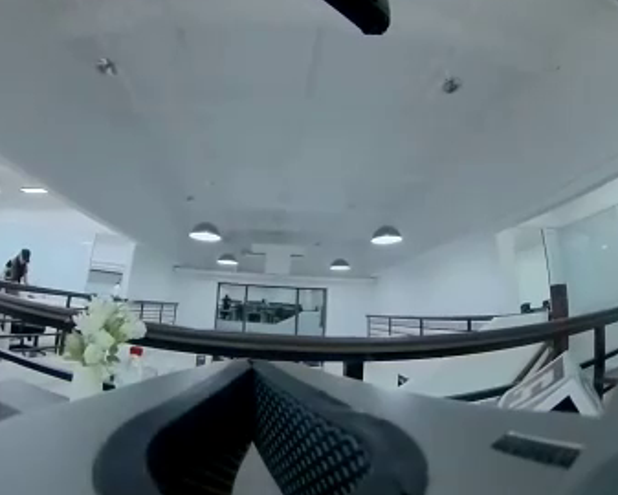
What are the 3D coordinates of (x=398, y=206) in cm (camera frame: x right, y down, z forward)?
(186.3, -82.6, 569.2)

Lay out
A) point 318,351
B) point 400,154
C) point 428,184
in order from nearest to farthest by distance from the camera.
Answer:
1. point 318,351
2. point 400,154
3. point 428,184

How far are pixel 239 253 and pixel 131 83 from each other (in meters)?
4.300

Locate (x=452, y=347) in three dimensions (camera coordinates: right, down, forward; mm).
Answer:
(499, 346, 923)

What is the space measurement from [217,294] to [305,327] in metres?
2.128

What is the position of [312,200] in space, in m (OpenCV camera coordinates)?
(0.085, -0.921, 5.460)

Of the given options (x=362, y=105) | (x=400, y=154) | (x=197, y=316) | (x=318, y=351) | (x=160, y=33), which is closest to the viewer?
(x=318, y=351)

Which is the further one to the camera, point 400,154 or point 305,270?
point 305,270

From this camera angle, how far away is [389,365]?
654.5cm

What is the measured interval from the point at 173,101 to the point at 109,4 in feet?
4.554

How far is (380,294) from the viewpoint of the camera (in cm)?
695.3

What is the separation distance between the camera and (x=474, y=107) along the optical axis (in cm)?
310.0

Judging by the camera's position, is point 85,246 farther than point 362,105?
Yes

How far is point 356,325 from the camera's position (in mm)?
6888

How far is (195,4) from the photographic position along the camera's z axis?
1752mm

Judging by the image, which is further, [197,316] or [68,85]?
[197,316]

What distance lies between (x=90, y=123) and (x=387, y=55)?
3497 mm

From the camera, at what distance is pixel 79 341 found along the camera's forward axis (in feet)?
1.515

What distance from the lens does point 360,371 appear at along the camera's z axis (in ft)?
2.830

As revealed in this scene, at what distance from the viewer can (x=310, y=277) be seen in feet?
21.209

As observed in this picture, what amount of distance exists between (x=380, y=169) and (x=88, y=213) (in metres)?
4.458

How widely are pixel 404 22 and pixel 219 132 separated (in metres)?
2.626

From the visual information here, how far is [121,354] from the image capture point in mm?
528
